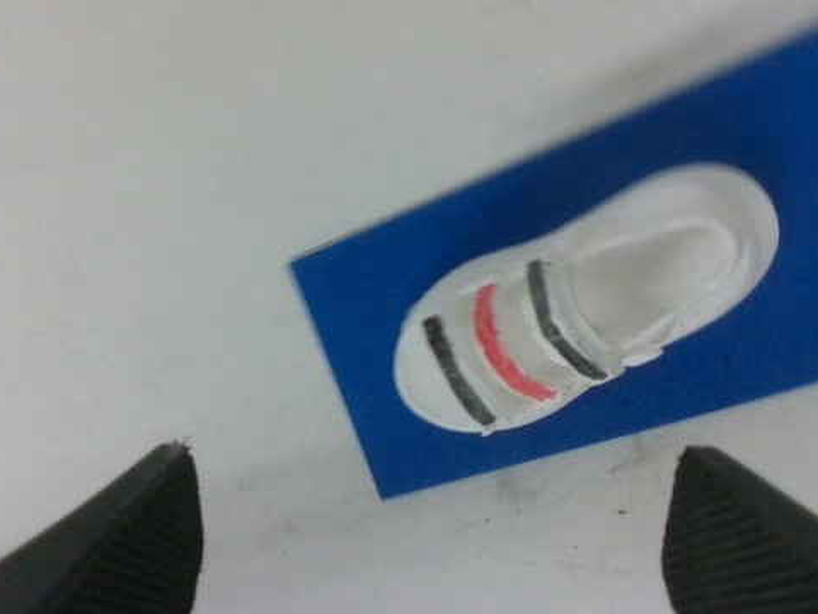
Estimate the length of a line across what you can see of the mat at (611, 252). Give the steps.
Actual span ≈ 10.5 cm
Edge pixels: (569, 144), (678, 420)
Span in the image = √((678 - 569)² + (420 - 144)²) = 297 px
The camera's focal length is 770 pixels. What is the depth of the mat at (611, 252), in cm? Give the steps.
Distance = focal length · actual span / span in the image = 770 · 10.5 / 297 = 27.2 cm
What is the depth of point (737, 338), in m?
0.26
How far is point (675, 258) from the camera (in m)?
0.23
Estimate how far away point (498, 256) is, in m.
0.27
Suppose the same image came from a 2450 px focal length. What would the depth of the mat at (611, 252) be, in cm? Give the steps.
Distance = focal length · actual span / span in the image = 2450 · 10.5 / 297 = 86.6 cm
